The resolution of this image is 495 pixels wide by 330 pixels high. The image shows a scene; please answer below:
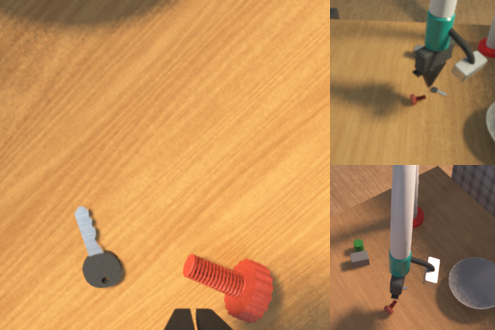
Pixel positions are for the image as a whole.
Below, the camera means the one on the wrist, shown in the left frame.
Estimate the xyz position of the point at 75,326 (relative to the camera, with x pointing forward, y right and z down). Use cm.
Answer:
(17.8, -5.0, 9.0)

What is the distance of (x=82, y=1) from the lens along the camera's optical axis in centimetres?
13.7

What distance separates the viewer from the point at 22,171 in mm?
154

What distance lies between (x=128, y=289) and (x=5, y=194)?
0.266 feet

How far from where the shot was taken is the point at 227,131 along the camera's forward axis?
0.156 meters

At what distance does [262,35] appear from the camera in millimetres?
146

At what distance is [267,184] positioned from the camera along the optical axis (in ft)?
0.537

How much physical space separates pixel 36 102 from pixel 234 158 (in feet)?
0.321

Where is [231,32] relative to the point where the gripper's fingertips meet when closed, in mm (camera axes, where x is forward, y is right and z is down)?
(30, 20, -112)

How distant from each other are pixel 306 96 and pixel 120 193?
3.98 inches

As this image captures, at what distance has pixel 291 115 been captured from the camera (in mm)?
156

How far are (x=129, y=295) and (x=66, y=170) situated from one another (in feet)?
0.252

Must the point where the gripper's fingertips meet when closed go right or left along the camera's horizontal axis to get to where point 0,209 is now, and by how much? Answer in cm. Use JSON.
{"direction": "left", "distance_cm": 9.2}

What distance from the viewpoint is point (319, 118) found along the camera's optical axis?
15.7 cm

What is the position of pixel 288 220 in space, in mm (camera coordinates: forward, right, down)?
(170, 64, 29)

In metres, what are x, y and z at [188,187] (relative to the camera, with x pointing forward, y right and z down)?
(0.162, 0.012, 0.012)

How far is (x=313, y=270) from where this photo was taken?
17.8 centimetres

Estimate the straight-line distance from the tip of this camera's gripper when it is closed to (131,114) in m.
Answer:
0.088

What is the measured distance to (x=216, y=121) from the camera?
154 mm
